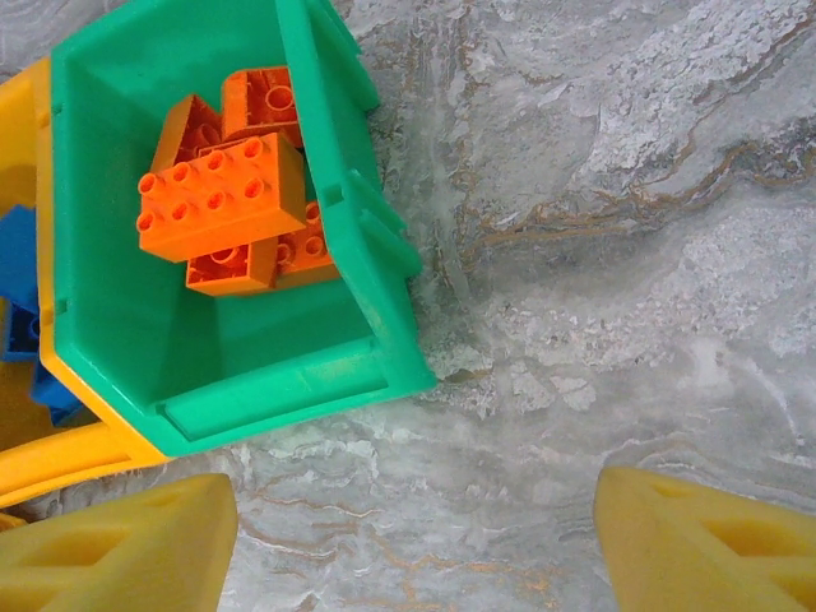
**Required end-effector translation to the green bin at x=371, y=319, in cm?**
left 1 cm, up 0 cm and forward 7 cm

